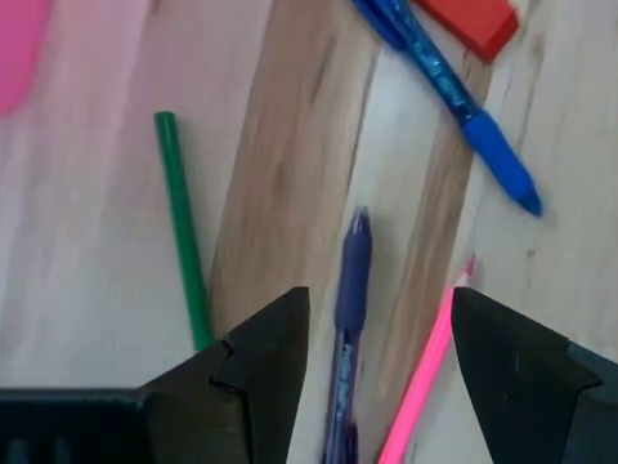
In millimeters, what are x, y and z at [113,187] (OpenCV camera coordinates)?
(-72, -16, 163)

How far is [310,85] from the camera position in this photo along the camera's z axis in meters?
0.159

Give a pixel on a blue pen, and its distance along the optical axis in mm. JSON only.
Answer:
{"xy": [452, 96], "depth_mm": 150}

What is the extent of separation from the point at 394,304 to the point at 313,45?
0.103 m

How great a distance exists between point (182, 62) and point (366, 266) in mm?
103

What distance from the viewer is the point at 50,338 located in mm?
164

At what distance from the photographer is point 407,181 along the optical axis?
15.7 centimetres

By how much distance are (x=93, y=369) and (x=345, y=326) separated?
0.315ft

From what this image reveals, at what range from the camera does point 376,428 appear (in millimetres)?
158

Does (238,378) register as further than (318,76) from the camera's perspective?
No

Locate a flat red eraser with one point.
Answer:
[470,19]

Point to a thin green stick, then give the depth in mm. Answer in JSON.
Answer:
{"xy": [180, 226], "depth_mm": 159}

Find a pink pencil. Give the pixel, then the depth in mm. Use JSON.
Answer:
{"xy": [431, 367], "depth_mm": 154}

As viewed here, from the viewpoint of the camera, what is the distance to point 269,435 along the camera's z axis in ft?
0.232

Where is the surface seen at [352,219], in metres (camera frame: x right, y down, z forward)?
(0.017, -0.005, 0.158)

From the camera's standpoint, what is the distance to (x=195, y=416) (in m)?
0.044

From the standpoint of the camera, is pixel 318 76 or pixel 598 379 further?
pixel 318 76

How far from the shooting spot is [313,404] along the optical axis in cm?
15.9

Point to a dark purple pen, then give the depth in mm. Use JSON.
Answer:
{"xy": [348, 328], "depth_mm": 155}

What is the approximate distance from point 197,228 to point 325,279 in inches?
2.02

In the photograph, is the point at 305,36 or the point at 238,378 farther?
the point at 305,36

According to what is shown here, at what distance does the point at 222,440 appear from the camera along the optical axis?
5.1 cm
